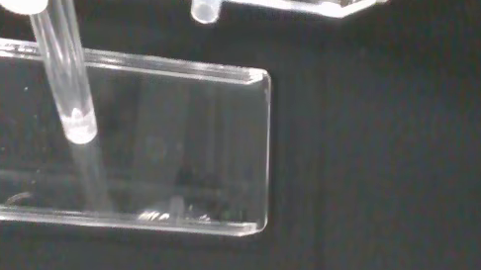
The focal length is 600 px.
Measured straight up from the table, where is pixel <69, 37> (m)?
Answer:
It's 0.098 meters up.
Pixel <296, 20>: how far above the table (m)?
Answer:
Its height is 0.000 meters.
